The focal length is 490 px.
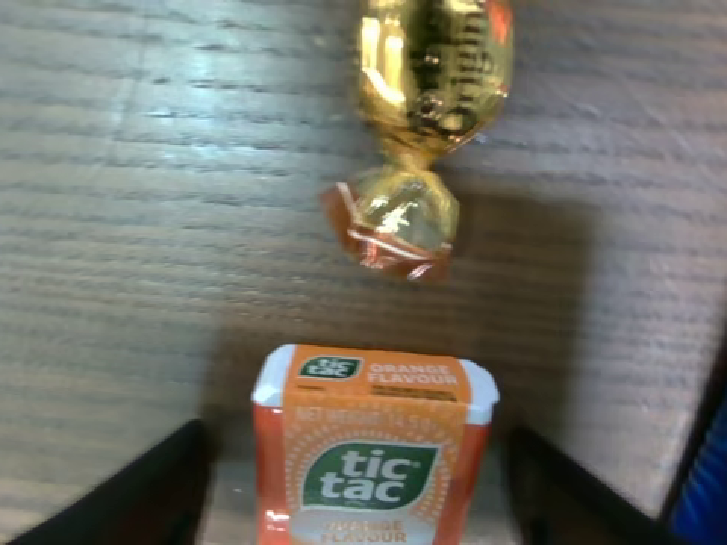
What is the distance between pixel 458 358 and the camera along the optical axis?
0.288ft

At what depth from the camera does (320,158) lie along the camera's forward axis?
0.245 ft

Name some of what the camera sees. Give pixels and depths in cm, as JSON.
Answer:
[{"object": "gold-wrapped candy", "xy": [423, 105], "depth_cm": 6.3}, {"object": "orange mint box", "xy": [371, 451], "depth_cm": 7.8}]

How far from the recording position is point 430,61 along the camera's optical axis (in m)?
0.061

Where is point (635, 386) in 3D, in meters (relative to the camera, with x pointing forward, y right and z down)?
(0.089, 0.049, 0.021)

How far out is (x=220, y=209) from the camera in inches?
3.08

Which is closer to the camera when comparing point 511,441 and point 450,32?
point 450,32

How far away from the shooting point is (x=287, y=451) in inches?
3.08

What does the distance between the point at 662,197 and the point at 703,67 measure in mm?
19

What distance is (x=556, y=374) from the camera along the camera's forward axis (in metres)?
0.089

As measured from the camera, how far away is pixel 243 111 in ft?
0.240

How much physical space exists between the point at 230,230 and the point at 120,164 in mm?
20

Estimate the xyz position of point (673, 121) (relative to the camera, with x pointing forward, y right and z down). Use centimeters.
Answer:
(7.3, 4.5, -2.2)

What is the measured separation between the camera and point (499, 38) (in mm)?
63

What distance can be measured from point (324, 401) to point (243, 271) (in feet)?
0.083

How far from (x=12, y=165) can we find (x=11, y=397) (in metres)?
0.045
